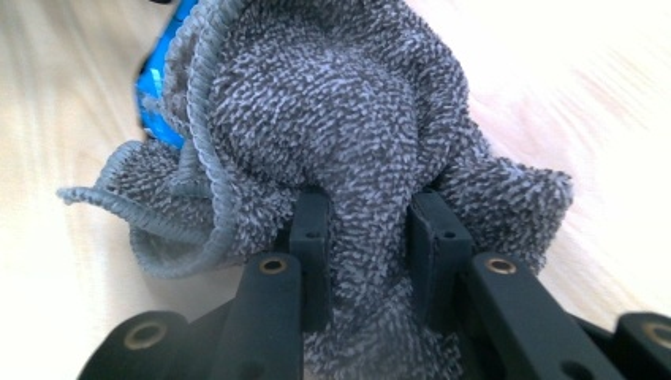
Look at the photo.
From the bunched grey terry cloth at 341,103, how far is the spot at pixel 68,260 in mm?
111 mm
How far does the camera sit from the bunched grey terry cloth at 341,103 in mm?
79 mm
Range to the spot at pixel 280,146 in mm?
80 mm
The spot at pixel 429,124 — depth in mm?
86 mm
